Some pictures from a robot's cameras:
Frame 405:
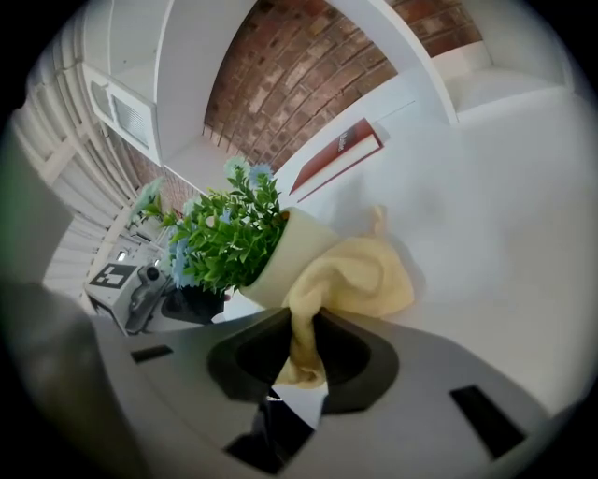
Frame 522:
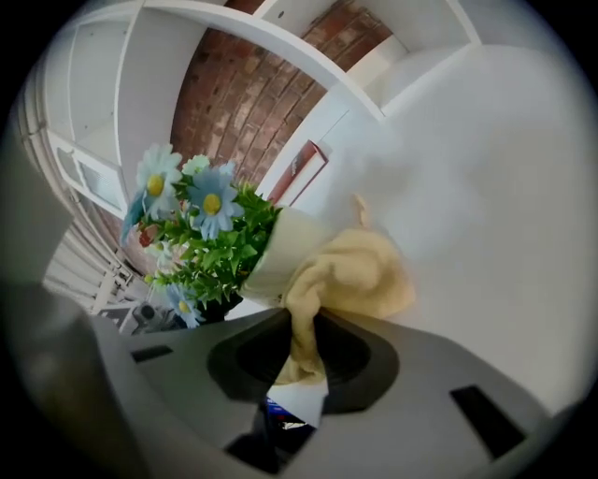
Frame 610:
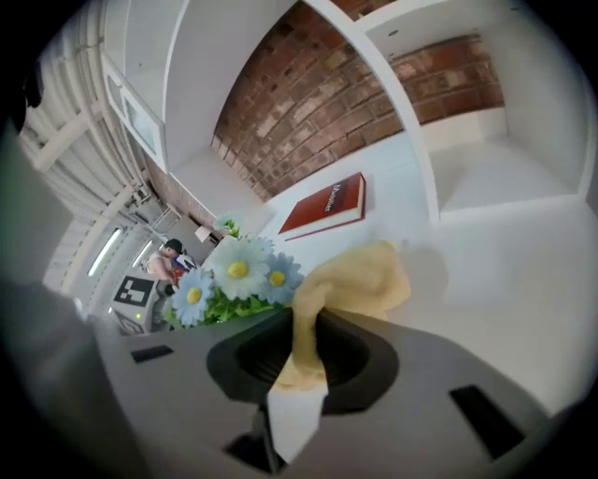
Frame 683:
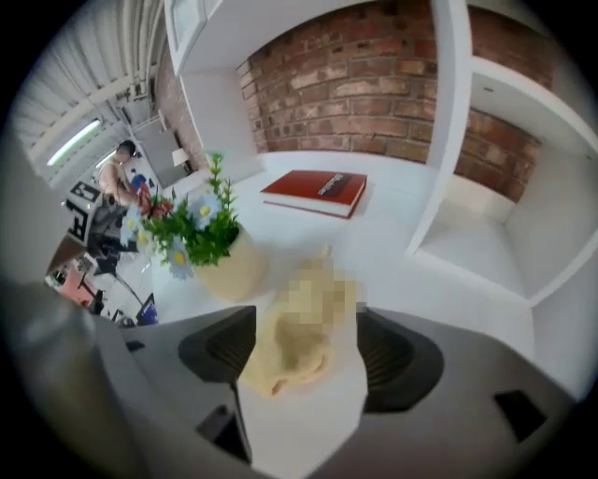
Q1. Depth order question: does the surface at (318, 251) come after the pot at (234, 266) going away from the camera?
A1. yes

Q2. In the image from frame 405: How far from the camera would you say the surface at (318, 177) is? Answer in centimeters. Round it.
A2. about 31 centimetres

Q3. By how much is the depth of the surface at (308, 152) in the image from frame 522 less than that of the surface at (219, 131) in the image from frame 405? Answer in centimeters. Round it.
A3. 25 centimetres

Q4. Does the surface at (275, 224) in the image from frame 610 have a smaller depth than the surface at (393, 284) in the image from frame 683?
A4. no

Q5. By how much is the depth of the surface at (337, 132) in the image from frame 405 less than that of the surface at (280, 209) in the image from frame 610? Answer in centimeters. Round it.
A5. 33 centimetres

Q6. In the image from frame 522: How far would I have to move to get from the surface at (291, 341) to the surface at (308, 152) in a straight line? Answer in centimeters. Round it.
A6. about 35 centimetres

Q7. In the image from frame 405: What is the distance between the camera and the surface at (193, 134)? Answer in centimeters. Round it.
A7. about 46 centimetres

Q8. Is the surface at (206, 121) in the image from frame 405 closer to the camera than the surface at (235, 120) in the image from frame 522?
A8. no

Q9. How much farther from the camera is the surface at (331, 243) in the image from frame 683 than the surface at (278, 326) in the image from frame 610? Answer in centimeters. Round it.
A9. 17 centimetres

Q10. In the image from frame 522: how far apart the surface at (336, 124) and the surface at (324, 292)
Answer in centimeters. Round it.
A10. about 45 centimetres

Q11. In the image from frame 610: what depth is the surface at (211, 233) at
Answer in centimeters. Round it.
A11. about 223 centimetres

